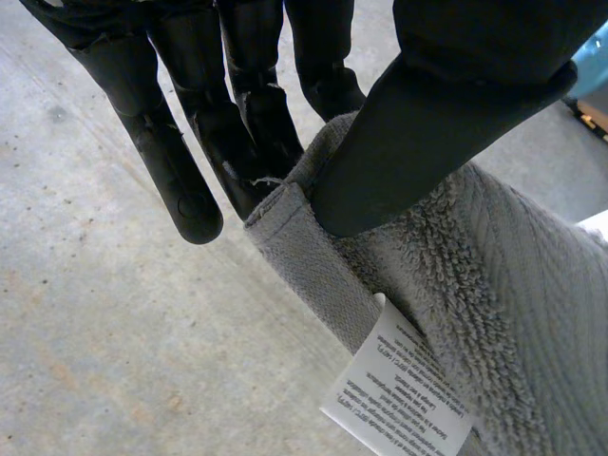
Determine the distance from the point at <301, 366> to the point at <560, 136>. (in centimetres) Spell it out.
One hundred twelve centimetres.

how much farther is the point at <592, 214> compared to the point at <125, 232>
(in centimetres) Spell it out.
Thirty-four centimetres.

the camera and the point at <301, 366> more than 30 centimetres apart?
Yes.

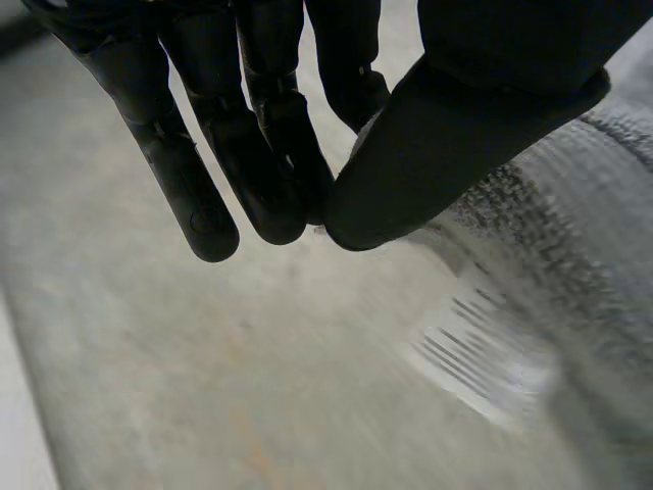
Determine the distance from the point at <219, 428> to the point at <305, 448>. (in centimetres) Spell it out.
Eleven centimetres.

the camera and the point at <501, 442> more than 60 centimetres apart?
No.

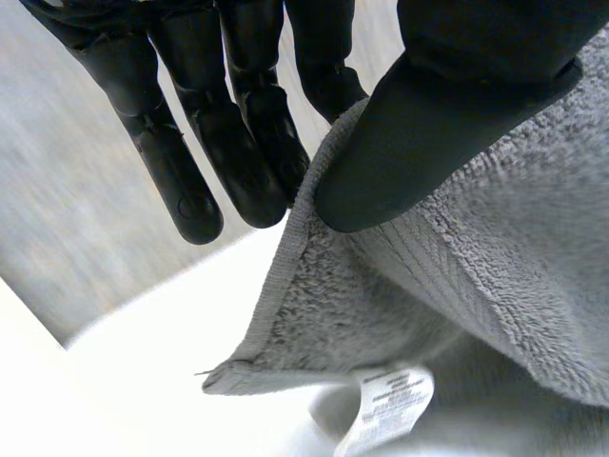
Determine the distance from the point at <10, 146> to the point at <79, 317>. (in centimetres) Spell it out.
Twenty-eight centimetres.

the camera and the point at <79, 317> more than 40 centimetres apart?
Yes.

